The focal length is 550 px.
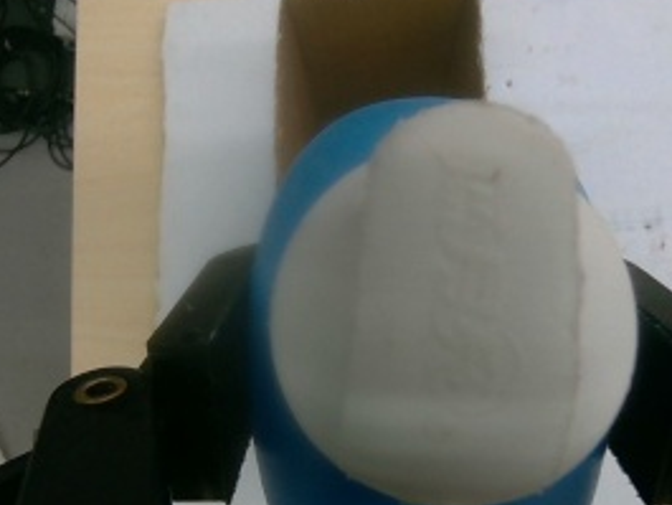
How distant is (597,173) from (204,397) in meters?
0.399

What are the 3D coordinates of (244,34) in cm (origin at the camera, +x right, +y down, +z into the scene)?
(-7.4, -17.8, 45.8)

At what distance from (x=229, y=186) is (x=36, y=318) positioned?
91.4 centimetres

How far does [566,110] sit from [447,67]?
0.135m

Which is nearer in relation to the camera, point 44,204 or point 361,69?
point 361,69

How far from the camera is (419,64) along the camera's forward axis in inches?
13.48

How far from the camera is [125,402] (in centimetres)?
7.0

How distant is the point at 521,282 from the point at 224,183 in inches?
15.82

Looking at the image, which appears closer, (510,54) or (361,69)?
(361,69)

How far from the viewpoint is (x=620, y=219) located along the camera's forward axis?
1.302 feet

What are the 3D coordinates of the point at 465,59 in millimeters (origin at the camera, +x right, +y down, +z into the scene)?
(67, -100, 286)

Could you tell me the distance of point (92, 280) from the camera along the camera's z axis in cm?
45.9

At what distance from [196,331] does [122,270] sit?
410 millimetres

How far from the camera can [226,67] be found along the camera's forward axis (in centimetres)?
45.6

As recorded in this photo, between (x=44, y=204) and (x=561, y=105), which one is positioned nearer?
(x=561, y=105)

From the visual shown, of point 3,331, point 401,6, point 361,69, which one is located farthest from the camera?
point 3,331

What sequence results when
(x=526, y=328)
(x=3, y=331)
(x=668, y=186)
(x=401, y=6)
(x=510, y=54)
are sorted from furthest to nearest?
(x=3, y=331) > (x=510, y=54) > (x=668, y=186) > (x=401, y=6) > (x=526, y=328)

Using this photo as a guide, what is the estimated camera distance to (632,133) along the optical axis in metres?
0.405

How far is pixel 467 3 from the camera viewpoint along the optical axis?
274 mm

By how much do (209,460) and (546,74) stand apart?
419 mm

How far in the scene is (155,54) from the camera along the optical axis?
0.477 meters

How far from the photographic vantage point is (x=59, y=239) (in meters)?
1.174

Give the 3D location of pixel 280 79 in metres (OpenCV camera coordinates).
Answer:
(-0.026, -0.082, 0.267)
